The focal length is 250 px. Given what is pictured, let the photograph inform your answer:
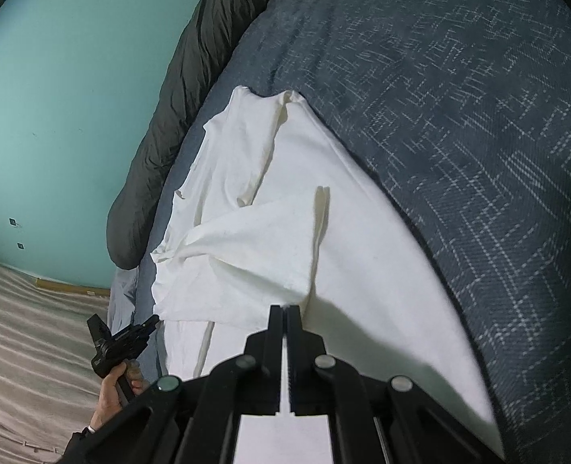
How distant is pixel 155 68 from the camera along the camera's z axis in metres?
0.791

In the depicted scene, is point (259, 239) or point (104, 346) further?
point (104, 346)

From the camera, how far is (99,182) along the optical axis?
3.560 feet

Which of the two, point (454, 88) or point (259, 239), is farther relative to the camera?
point (259, 239)

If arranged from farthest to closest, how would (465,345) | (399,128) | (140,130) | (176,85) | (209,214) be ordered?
(140,130) > (176,85) > (209,214) > (399,128) > (465,345)

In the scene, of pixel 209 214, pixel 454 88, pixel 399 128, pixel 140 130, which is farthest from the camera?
pixel 140 130

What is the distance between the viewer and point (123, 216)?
1.049 m

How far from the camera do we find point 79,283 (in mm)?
1610

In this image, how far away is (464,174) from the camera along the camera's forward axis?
0.264 ft

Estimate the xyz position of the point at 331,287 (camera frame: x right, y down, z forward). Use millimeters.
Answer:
(24, 29, 126)

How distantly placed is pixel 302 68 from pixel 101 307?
7.799ft

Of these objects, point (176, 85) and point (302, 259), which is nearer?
point (302, 259)

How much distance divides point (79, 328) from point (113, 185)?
1366 mm

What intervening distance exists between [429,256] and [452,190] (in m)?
0.030

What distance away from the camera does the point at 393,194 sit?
11.2 cm

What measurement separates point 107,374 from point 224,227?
1.177 ft

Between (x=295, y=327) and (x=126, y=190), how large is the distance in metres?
1.242

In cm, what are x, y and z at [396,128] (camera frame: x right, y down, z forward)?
(6.1, -5.9, 11.9)

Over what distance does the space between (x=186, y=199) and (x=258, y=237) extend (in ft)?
1.170

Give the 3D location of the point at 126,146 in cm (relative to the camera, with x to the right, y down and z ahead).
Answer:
(-79.8, -45.1, 101.3)

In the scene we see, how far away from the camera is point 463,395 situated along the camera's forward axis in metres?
0.054

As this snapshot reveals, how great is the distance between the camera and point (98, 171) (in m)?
1.036

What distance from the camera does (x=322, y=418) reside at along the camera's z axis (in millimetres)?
98
